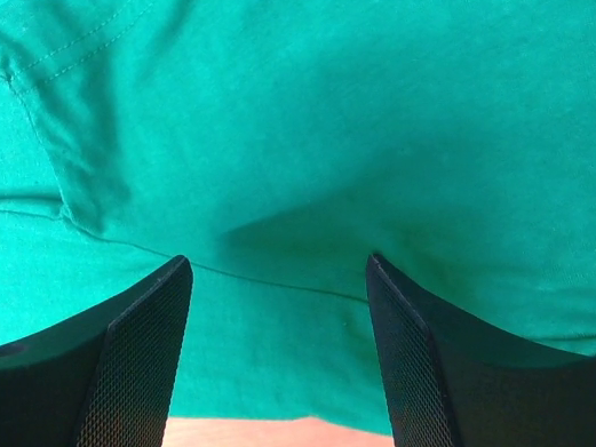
(1) Find the distance between the spot at (422,204) and the camera. Tell me briefly.
Solution: 14.0 centimetres or so.
(2) Find the distance between the green cloth at pixel (326,79) and the camera. Tell me briefly.
Solution: 13.5 centimetres or so.
(3) Find the distance between the spot at (249,160) and the camera. Tell me briefly.
Solution: 15.2 centimetres or so.
